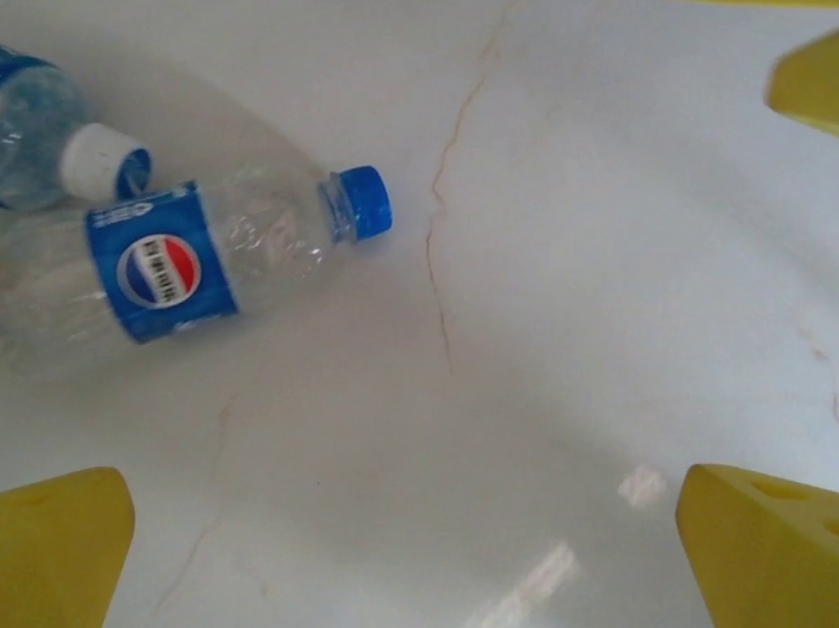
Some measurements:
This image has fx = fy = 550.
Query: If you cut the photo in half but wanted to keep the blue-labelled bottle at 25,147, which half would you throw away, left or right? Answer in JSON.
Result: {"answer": "right"}
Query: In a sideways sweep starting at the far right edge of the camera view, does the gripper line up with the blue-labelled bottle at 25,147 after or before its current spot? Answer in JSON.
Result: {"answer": "after"}
